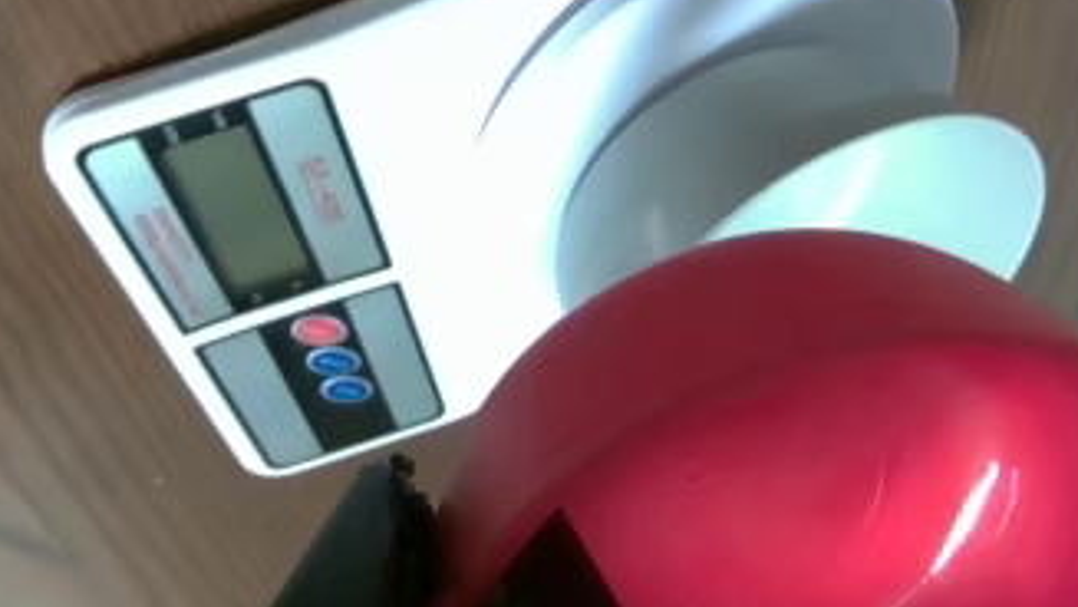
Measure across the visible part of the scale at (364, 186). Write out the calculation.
True size ≈ 21.4 cm
Opposite edges: (117, 274), (953, 44)
Apparent size = √((953 - 117)² + (274 - 44)²) = 867 px
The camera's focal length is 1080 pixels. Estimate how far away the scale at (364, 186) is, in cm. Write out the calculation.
Depth = focal length × true size / apparent size = 1080 × 21.4 / 867 = 26.7 cm
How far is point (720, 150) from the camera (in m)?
0.22
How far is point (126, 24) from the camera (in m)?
0.23
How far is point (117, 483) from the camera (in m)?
0.32
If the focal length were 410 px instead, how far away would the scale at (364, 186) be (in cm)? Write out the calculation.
Depth = focal length × true size / apparent size = 410 × 21.4 / 867 = 10.1 cm
